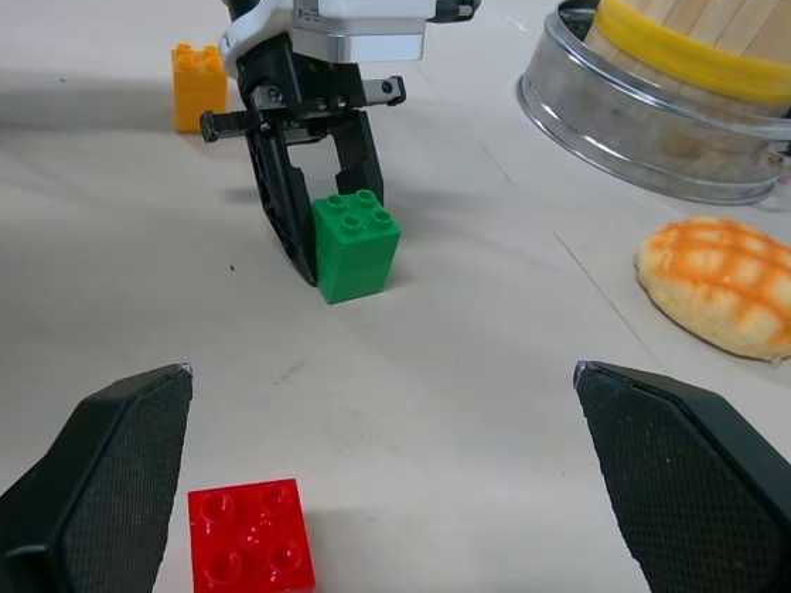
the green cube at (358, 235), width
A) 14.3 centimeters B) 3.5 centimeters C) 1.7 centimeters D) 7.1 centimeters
B
